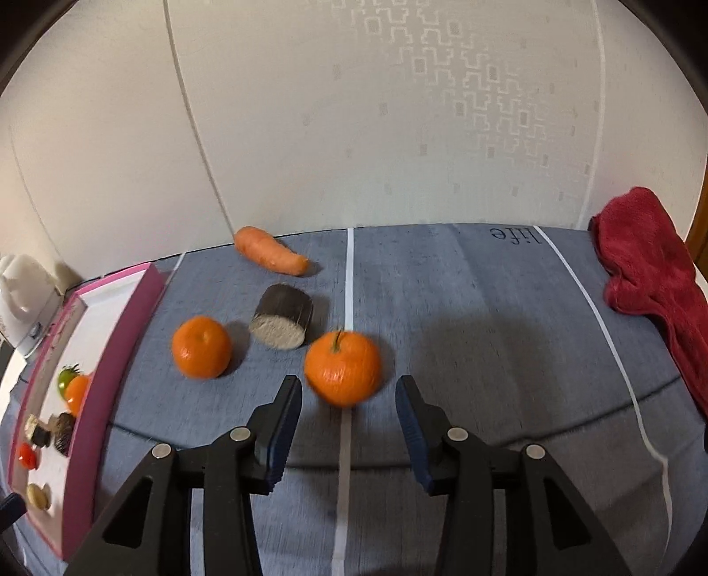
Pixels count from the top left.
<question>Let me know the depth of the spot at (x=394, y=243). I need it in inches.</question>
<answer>Looks like 9 in.</answer>
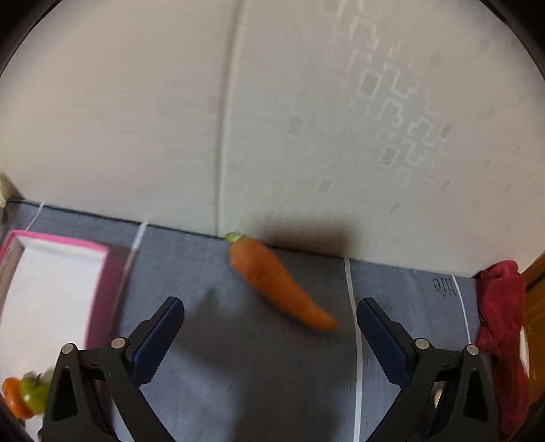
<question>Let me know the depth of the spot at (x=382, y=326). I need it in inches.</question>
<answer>Looks like 3 in.</answer>
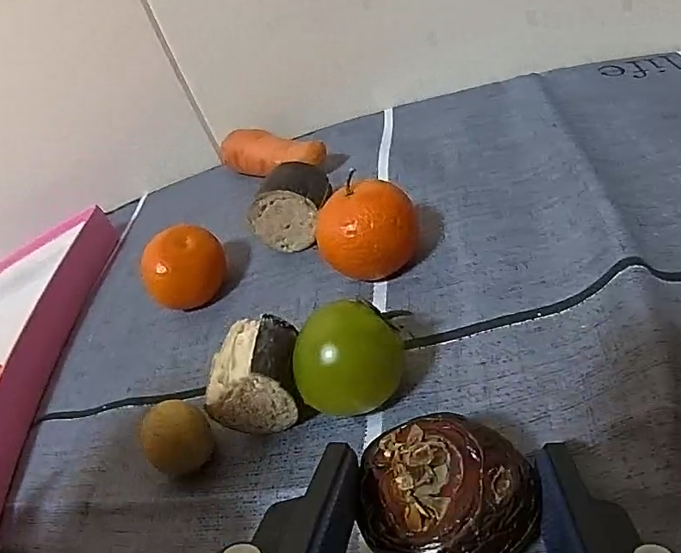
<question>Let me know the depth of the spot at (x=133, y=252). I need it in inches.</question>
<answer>Looks like 13 in.</answer>
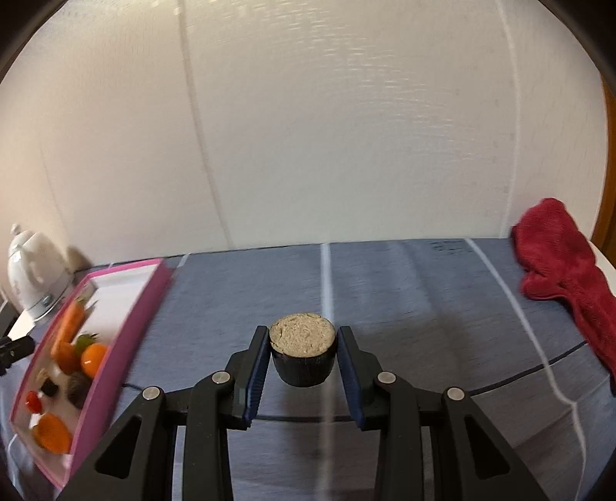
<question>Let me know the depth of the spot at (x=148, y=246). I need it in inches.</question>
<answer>Looks like 13 in.</answer>
